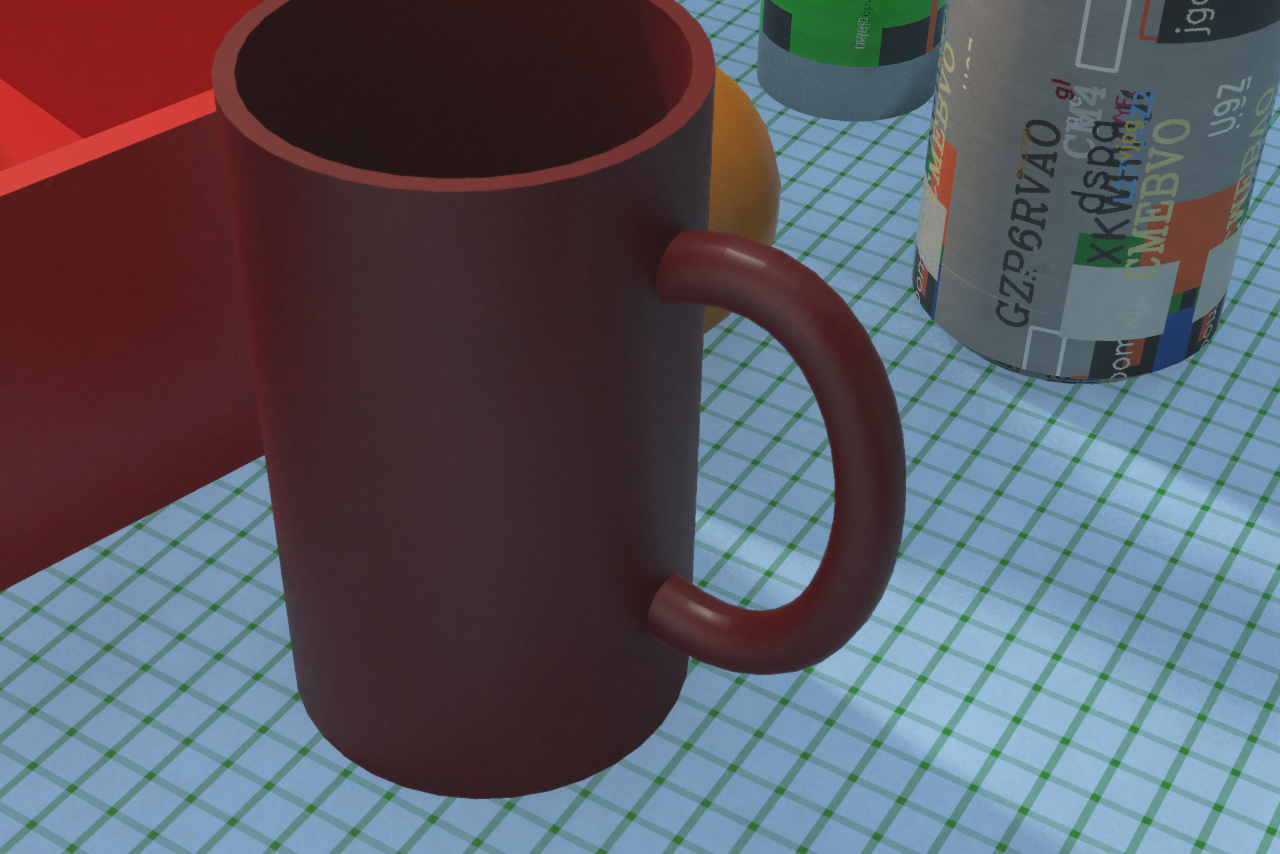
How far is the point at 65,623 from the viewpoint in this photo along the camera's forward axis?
33.2 cm

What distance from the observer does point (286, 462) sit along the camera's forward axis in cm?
27.7

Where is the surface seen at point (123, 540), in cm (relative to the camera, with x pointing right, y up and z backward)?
(-9.4, -2.1, -34.9)

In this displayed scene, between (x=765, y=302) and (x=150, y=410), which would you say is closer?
(x=765, y=302)

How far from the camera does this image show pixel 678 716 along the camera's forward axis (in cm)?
31.8

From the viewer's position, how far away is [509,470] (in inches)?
10.30

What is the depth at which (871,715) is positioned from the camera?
31.9 cm

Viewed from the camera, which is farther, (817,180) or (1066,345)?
(817,180)

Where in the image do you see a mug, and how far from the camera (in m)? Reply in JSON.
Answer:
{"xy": [514, 378], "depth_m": 0.252}

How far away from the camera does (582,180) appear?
0.237 meters

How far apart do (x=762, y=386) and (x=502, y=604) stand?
0.407ft

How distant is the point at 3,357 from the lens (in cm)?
31.5

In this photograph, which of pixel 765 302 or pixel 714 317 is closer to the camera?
pixel 765 302

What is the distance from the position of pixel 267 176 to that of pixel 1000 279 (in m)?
0.177

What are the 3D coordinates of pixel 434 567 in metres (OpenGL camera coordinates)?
(-0.029, -0.020, -0.272)

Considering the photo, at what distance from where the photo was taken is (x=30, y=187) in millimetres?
303

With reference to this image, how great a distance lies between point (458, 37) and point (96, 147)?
0.066m

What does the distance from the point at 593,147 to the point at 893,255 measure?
0.143 metres
